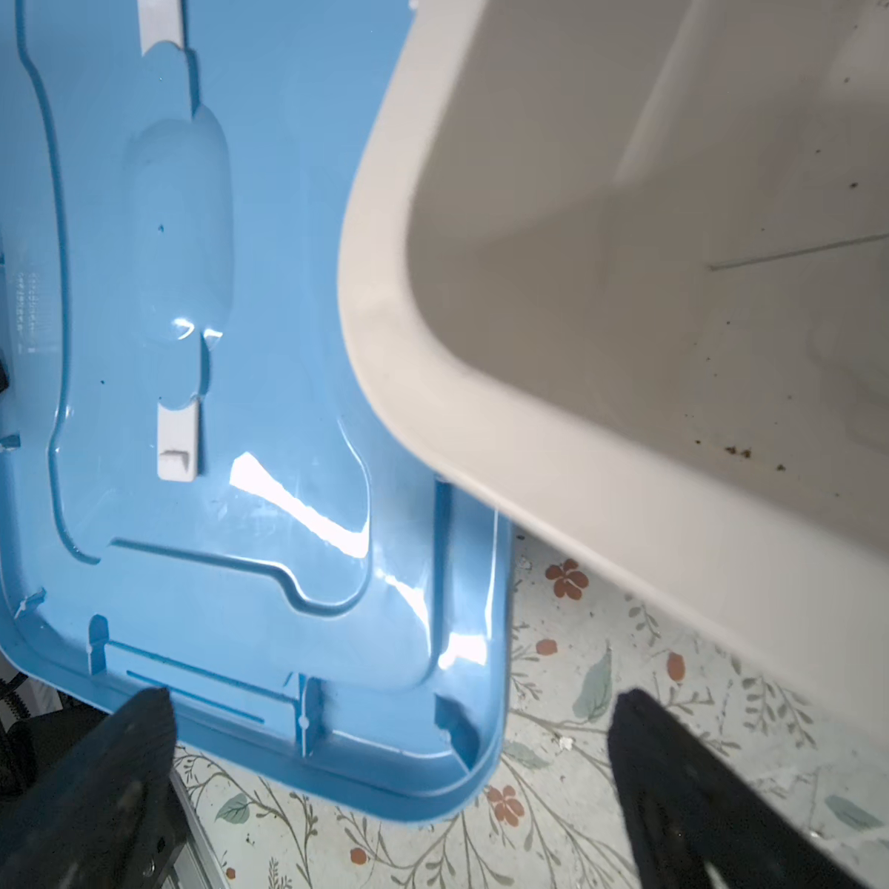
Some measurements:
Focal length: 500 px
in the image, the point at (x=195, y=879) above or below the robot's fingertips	below
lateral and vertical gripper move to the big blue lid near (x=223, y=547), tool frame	6 cm left and 2 cm down
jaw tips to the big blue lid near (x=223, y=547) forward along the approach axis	8 cm
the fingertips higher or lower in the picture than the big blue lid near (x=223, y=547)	lower
